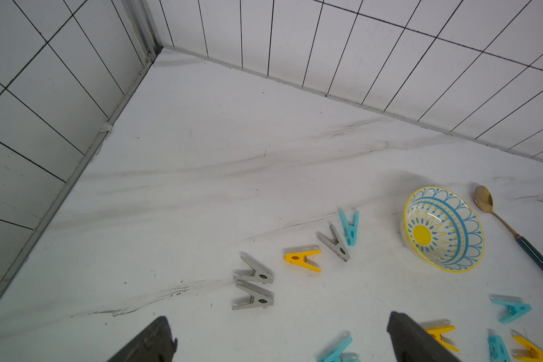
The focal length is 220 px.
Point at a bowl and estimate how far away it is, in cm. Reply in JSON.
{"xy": [440, 228], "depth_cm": 36.6}
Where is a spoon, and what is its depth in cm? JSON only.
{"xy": [482, 193], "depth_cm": 40.9}
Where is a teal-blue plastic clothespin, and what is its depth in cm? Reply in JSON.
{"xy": [348, 226], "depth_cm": 35.4}
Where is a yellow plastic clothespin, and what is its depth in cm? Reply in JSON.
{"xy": [535, 355], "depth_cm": 32.4}
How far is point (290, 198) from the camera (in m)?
0.369
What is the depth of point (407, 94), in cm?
44.4
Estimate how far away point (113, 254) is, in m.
0.306
